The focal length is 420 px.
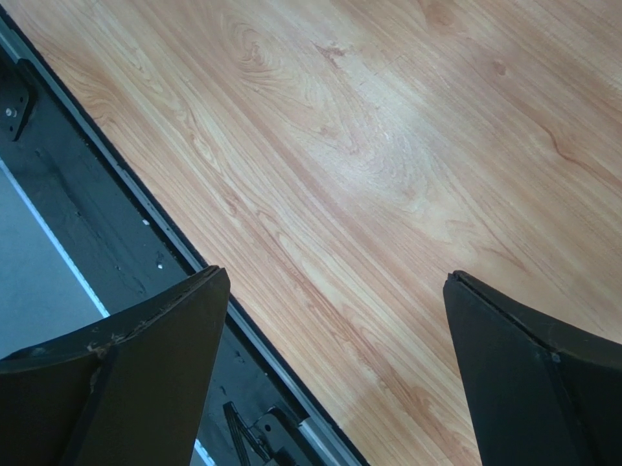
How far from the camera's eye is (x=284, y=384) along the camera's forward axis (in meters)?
0.349

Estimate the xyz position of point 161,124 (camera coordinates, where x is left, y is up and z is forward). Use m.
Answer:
(0.133, 0.097, 0.381)

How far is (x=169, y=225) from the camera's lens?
1.297ft

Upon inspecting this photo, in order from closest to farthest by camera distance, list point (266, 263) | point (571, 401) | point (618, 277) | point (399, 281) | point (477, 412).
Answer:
point (571, 401)
point (477, 412)
point (618, 277)
point (399, 281)
point (266, 263)

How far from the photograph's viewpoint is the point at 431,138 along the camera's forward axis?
0.848 feet

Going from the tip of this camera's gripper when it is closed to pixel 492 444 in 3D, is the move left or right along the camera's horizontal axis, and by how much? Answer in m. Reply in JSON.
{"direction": "right", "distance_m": 0.037}

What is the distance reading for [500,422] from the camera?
0.317 feet

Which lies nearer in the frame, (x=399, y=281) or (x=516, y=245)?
(x=516, y=245)

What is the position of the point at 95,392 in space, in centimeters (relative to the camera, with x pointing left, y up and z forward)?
(3.7, -2.8, 7.4)

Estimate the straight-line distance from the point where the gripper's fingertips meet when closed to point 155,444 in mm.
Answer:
75

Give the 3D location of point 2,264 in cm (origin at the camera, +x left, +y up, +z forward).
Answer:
(39.0, -4.0, 55.0)

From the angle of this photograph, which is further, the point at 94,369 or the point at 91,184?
the point at 91,184

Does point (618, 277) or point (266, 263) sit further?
point (266, 263)

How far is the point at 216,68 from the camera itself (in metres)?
0.340

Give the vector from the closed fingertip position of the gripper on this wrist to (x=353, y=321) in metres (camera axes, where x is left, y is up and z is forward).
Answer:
(-0.023, -0.048, 0.156)

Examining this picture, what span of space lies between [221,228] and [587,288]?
27.0cm

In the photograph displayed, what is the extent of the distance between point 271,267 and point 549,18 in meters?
0.248

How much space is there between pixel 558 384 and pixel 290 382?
29.8 cm

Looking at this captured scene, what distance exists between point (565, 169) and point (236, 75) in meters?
0.243

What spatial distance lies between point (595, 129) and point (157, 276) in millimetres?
368

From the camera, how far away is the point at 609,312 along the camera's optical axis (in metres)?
0.221

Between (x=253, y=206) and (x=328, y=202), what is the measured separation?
0.068 m

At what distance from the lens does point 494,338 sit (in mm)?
100

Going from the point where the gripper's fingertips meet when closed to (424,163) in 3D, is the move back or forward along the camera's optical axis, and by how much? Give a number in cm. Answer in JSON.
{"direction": "forward", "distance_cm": 11.4}

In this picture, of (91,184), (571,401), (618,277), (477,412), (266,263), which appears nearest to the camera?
(571,401)

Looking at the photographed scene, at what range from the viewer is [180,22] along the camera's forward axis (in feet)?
1.157

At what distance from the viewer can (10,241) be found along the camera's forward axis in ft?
1.754
